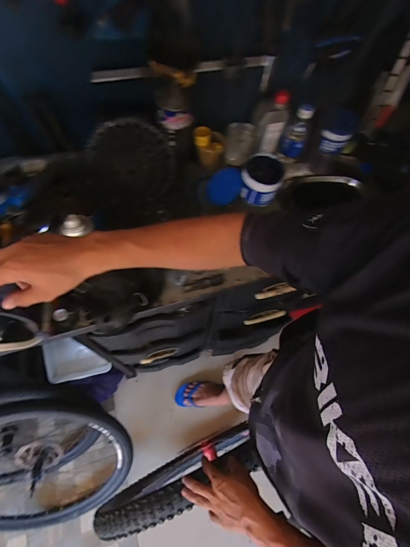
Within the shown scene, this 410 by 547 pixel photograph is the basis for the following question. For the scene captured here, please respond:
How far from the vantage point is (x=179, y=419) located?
1.307 meters

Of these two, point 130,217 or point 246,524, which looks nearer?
point 246,524

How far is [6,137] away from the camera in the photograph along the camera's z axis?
622 millimetres

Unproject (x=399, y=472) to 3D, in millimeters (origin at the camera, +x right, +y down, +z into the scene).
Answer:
(128, 131, 192)

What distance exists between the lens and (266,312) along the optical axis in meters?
0.974

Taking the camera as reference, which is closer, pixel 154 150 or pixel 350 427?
pixel 350 427

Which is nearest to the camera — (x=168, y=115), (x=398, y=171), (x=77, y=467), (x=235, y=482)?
(x=235, y=482)

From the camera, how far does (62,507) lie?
1.137 meters

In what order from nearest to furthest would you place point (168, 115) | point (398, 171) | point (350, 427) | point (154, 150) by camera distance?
1. point (350, 427)
2. point (168, 115)
3. point (154, 150)
4. point (398, 171)

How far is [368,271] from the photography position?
0.231 metres

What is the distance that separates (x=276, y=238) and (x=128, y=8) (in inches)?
18.78

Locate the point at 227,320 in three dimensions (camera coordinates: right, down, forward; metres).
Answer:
(0.082, 0.169, 1.053)

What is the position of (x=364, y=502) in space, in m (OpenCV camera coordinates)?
(0.130, 0.187, 0.238)

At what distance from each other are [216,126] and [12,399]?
3.125ft

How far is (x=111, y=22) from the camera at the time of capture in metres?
0.499

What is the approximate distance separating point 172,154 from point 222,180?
0.457 ft

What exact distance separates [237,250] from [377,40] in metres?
0.638

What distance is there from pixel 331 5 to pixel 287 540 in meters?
1.066

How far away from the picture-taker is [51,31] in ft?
1.602

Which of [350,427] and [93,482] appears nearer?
[350,427]

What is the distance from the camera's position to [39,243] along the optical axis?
0.376 meters

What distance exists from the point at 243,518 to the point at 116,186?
2.304ft

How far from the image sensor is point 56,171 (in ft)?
2.377
